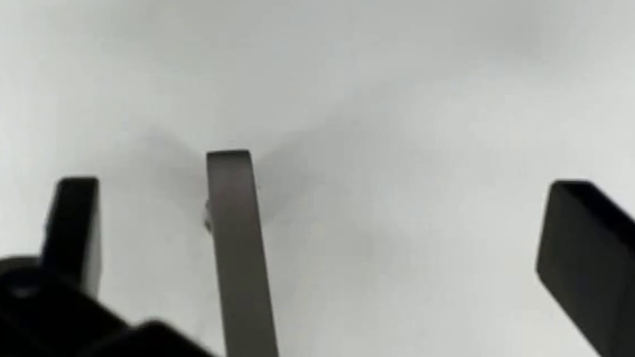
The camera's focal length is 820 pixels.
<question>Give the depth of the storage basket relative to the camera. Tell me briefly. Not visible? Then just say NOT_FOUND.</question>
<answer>NOT_FOUND</answer>
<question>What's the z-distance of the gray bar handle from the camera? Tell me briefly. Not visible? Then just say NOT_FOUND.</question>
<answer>0.223 m, roughly.</answer>
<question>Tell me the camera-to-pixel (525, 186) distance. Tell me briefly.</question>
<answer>Looks like 0.249 m.</answer>
